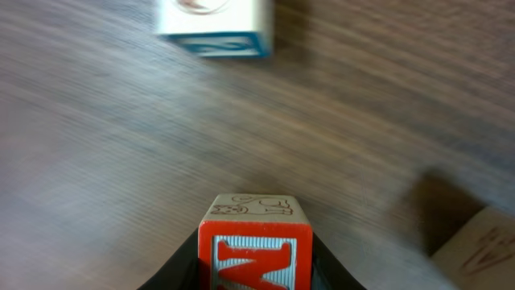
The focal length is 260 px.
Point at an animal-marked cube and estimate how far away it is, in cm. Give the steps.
Location: (254, 229)
Edge pixels: (199, 242), (311, 242)
Span in the image = 311 - 199 = 112 px
Physical span ≈ 3.1 cm
Depth = focal length × physical span / span in the image = 260 × 3.1 / 112 = 7.2 cm
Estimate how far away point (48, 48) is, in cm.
10.6
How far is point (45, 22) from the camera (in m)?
0.105
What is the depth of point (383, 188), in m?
0.097
